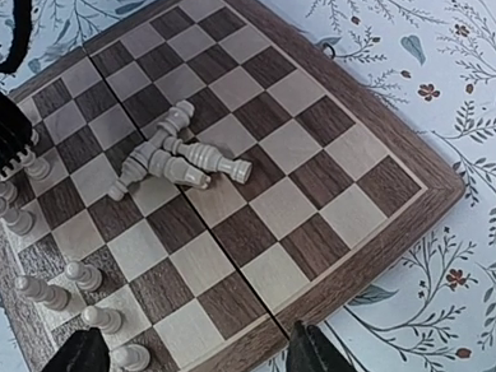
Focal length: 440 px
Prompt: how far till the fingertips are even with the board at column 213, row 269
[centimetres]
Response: approximately 12.0 cm

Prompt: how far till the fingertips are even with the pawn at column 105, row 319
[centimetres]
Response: approximately 9.3 cm

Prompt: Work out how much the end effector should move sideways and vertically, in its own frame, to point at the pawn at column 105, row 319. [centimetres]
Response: 4.7 cm to the left; 10.4 cm down

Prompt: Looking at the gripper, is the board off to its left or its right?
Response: right

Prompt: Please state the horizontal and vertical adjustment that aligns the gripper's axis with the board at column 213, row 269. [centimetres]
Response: 1.4 cm to the right; 8.9 cm down

